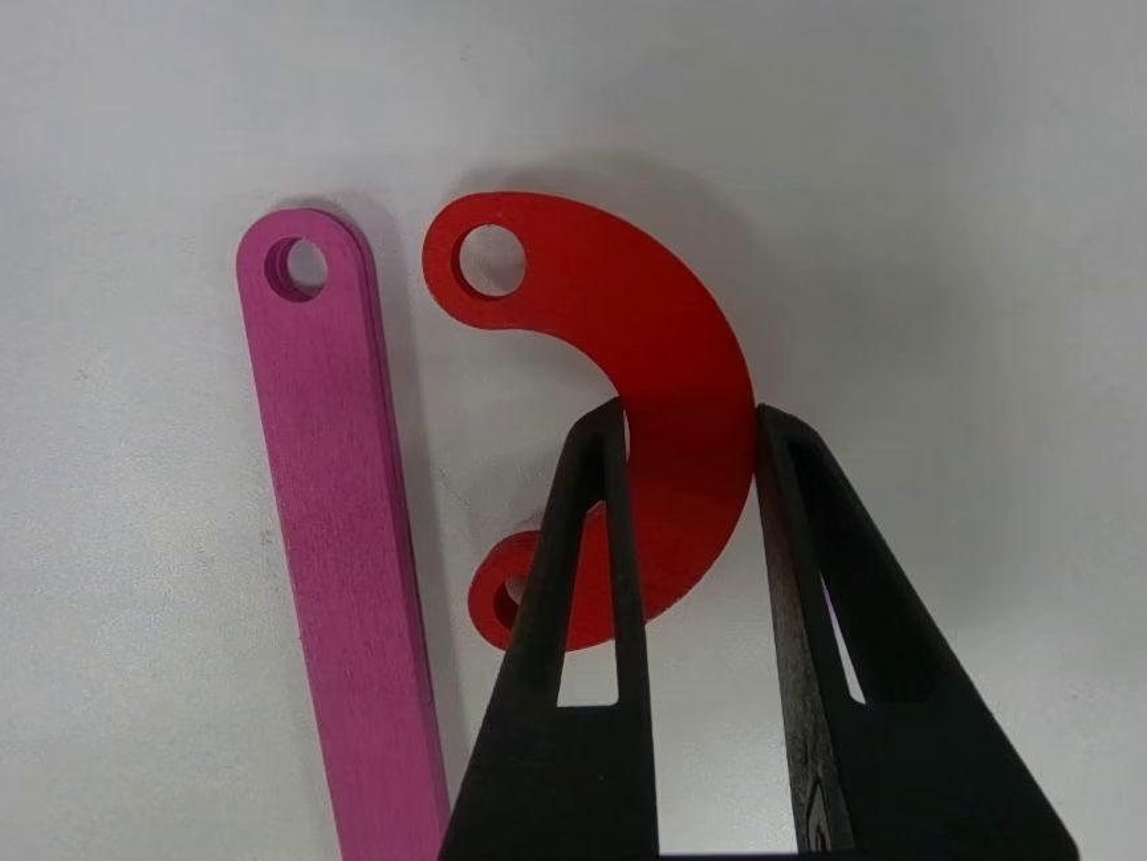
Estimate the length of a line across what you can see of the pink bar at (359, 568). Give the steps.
Physical size ≈ 2.0 cm
Endpoints: (290, 579), (414, 561)
Size in pixels = √((414 - 290)² + (579 - 561)²) = 125 px
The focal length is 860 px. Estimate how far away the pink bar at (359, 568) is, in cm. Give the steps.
Distance = focal length · physical size / size in pixels = 860 · 2.0 / 125 = 13.8 cm
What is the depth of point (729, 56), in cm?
12.1
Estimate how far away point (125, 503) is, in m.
0.140
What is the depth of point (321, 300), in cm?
12.4
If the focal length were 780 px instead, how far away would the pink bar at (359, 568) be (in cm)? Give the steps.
Distance = focal length · physical size / size in pixels = 780 · 2.0 / 125 = 12.5 cm
